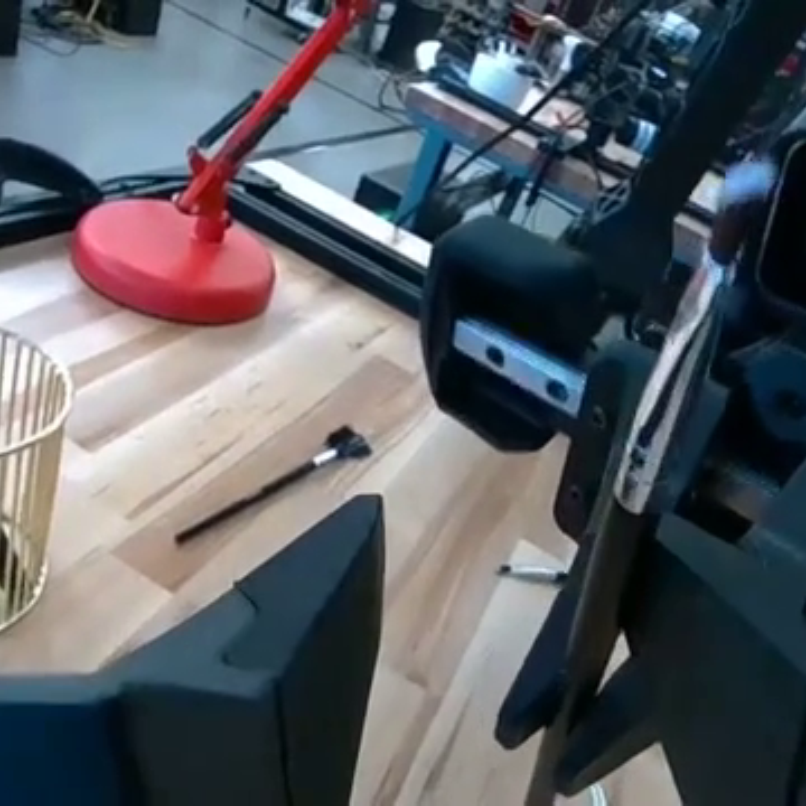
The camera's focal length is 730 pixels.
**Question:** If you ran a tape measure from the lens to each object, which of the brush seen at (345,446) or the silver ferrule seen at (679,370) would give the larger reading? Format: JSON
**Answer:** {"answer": "the brush"}

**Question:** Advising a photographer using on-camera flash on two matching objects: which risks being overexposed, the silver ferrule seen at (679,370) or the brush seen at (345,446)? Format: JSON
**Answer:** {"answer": "the silver ferrule"}

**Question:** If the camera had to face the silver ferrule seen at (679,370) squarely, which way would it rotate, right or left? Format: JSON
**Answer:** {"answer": "right"}

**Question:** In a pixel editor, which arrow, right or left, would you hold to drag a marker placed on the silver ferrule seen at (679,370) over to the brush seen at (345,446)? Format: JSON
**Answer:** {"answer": "left"}

